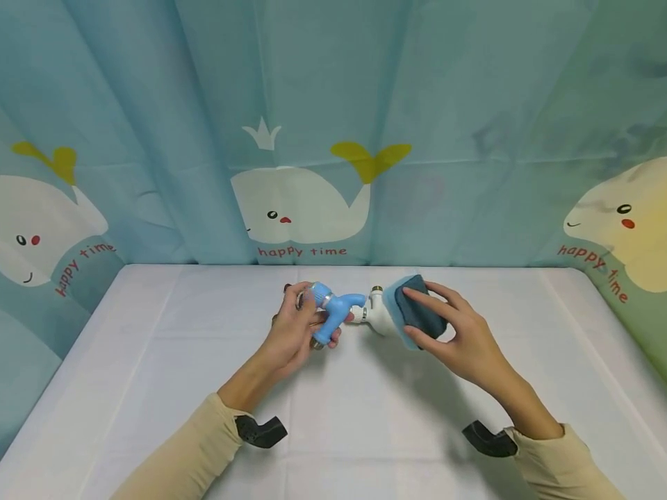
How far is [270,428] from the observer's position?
37.8 cm

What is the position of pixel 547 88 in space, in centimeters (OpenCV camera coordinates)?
(26.2, -22.1, 42.2)

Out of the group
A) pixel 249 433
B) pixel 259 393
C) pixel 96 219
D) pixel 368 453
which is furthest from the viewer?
pixel 96 219

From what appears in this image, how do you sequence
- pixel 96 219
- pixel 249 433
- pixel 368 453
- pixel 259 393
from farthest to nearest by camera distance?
pixel 96 219
pixel 368 453
pixel 259 393
pixel 249 433

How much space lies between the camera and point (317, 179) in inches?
20.26

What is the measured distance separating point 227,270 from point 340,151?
38.6 centimetres

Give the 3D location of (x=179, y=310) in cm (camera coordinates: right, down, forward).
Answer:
(-29.9, 13.1, 61.5)

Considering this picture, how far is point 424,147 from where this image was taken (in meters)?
0.480

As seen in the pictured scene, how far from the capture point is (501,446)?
0.381 metres

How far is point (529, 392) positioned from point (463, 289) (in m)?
0.319

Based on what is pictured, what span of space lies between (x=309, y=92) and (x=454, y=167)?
256 mm

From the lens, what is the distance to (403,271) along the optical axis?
2.319 feet

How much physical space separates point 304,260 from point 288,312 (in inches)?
9.80

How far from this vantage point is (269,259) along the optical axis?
0.693m

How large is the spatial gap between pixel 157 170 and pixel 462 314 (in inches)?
19.48

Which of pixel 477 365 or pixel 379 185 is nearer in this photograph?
pixel 477 365

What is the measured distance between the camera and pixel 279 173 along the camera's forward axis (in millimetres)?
494

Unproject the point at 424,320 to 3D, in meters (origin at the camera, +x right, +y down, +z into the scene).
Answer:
(0.126, 0.110, 0.472)

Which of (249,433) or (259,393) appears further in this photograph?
(259,393)

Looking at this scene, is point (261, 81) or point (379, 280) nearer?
point (261, 81)

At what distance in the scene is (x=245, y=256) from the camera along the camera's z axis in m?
0.681

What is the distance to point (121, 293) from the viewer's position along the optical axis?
0.634 meters

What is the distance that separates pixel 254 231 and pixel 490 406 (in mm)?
487
